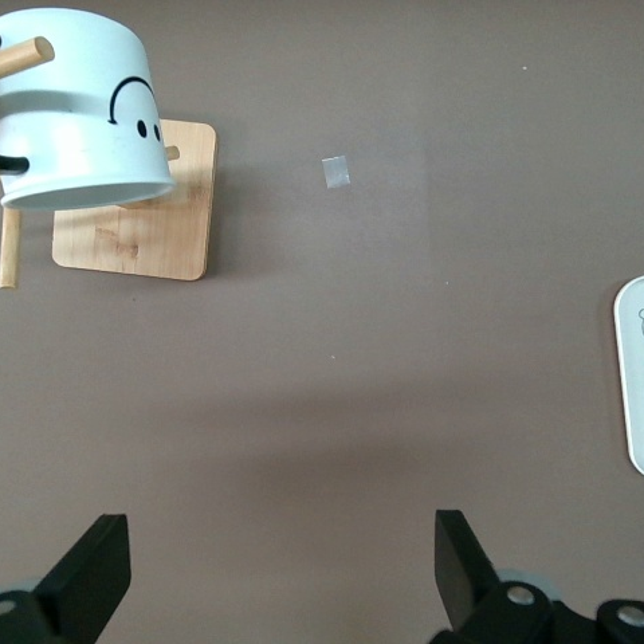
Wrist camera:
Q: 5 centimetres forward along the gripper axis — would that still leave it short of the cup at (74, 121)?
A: Yes.
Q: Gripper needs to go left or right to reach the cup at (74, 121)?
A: The answer is left.
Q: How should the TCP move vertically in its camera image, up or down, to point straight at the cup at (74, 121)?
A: Up, in its own frame.
